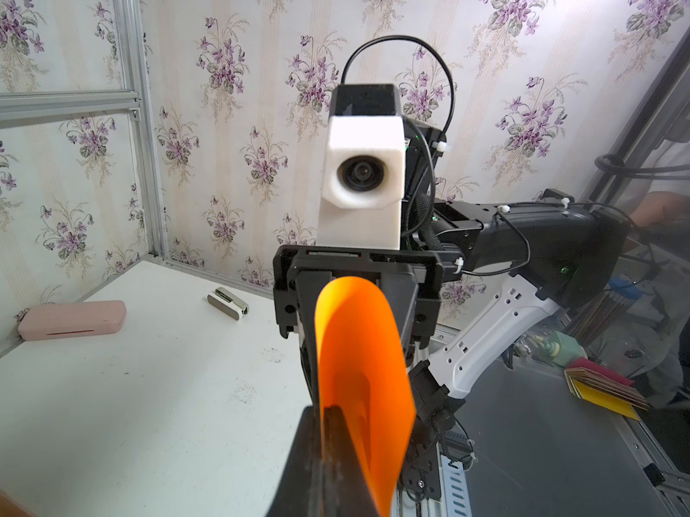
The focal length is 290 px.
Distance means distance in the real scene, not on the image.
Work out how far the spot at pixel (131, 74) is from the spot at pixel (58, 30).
Roughly 14.7cm.
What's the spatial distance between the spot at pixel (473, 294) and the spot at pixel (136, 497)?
roughly 77.4cm
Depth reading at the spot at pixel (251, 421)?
50.4cm.
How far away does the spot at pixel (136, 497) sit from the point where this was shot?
Roughly 38.4cm.
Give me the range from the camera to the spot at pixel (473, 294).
About 79.0cm from the camera.
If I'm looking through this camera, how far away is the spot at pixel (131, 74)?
Its depth is about 63.3cm.
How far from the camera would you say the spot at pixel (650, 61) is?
52.5cm, roughly.
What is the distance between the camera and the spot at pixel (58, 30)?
Roughly 48.9cm from the viewpoint.
